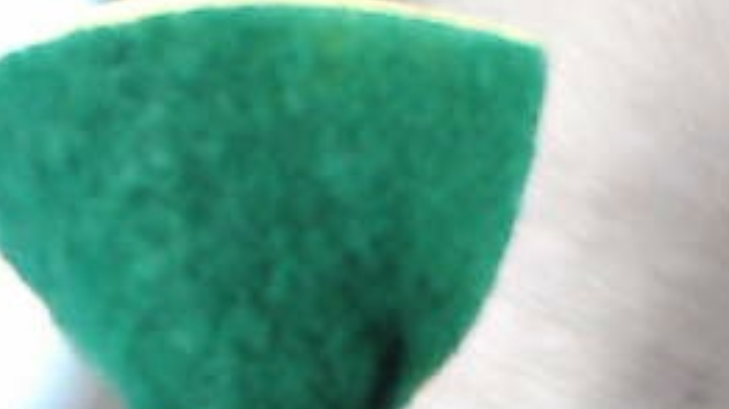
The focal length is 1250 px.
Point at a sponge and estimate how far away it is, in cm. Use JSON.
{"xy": [249, 190], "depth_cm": 10.5}
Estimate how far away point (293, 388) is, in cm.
10.4
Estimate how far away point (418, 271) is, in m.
0.11
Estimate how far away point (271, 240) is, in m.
0.10
